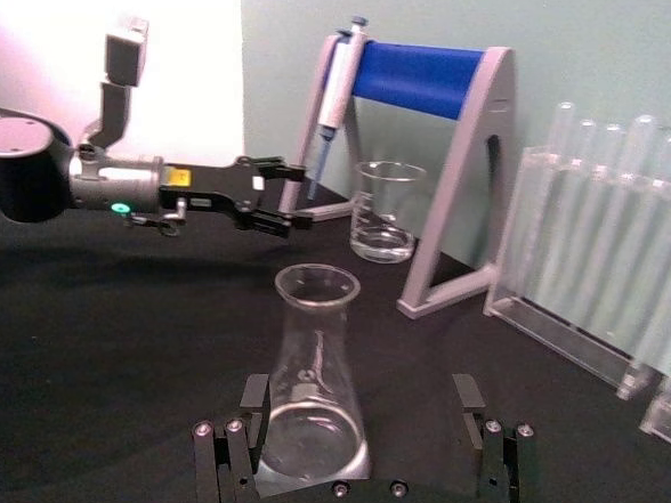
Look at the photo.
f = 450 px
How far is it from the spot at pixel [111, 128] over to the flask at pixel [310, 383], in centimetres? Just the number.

28.0

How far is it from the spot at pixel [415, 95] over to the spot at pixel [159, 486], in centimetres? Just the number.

42.9

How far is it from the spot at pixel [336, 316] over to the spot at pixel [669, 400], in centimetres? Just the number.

30.0

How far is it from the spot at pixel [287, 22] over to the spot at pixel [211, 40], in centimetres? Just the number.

23.4

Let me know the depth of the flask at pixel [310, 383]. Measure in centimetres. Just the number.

23.9

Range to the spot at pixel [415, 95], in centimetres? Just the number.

48.8

